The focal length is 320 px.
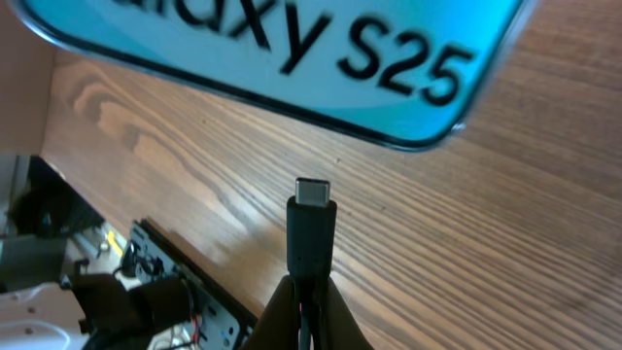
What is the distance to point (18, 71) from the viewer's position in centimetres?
60.1

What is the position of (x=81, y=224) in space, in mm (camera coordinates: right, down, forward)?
(-1543, 340, 2124)

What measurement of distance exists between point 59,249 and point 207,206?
2.77 meters

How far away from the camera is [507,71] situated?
0.788 feet

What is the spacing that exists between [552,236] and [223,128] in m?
0.35

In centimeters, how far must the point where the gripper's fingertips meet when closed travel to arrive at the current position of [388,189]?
21.0

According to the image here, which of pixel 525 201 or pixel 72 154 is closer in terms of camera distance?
pixel 525 201

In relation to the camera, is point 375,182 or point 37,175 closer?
point 375,182

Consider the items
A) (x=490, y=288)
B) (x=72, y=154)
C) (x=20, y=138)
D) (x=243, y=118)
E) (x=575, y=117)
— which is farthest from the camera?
(x=20, y=138)

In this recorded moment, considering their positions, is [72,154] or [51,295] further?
[72,154]

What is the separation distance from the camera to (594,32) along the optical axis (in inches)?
8.45

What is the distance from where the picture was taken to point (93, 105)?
0.56m

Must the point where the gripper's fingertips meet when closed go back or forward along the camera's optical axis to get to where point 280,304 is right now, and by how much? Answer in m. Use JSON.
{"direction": "back", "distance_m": 0.023}

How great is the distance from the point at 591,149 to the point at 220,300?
0.38 m

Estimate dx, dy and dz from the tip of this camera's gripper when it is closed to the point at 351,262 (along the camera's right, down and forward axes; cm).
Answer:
(4.3, 5.2, 21.6)

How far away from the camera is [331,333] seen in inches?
2.38

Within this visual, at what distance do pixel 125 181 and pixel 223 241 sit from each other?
233mm

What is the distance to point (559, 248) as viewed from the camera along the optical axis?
22.6 centimetres

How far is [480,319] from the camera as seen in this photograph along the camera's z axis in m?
0.25

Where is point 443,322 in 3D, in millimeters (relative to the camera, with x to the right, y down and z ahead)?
(116, 126, 267)

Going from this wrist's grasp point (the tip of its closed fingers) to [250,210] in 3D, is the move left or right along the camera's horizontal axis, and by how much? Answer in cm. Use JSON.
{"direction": "left", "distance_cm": 6.9}

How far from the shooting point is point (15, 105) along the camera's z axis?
617mm

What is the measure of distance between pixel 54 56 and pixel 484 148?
78.6 cm

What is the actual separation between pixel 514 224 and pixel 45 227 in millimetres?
2594

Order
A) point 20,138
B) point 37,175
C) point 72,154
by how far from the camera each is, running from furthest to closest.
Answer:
1. point 37,175
2. point 20,138
3. point 72,154

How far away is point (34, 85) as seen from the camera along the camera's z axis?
626 millimetres

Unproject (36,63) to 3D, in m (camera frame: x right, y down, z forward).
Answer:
(-0.534, -0.217, 0.614)
